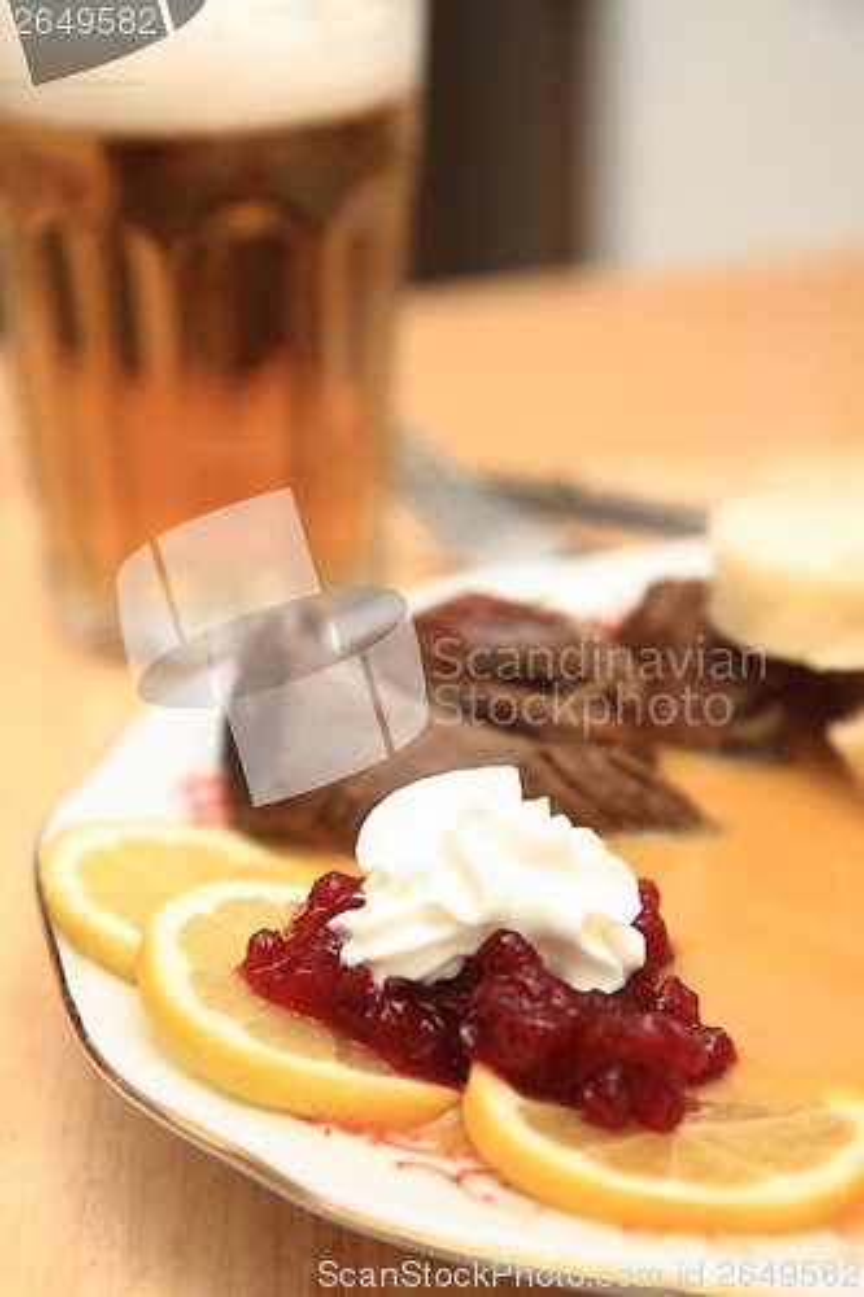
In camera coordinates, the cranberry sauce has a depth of 40.5 centimeters.
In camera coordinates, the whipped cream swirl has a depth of 42.0 centimeters.
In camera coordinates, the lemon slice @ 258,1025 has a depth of 41.5 centimeters.
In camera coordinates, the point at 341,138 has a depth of 58.0 centimeters.
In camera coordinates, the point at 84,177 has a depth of 56.6 centimeters.
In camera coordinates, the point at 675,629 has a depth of 55.3 centimeters.
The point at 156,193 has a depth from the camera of 56.9 centimeters.
